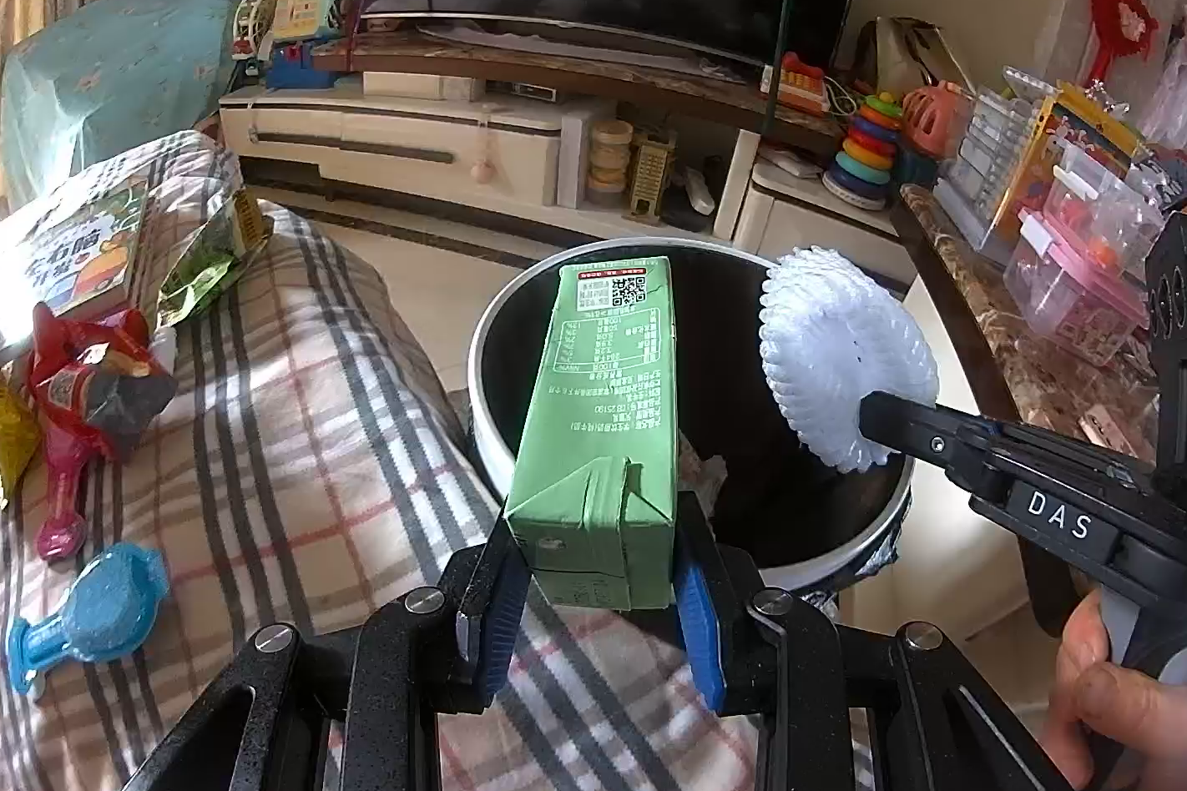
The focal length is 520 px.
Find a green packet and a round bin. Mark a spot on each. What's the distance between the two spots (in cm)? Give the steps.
Green packet: pixel (590, 503), depth ≈ 9.0 cm
Round bin: pixel (809, 521), depth ≈ 24.5 cm
Difference across the image ≈ 12.4 cm
Depth difference = 24.5 - 9.0 = 15.5 cm
Distance = √(difference across the image² + depth difference²) = √(12.4² + 15.5²) = 19.8 cm
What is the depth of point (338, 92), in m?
1.069
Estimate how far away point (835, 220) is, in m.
0.913
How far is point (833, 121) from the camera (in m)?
0.873
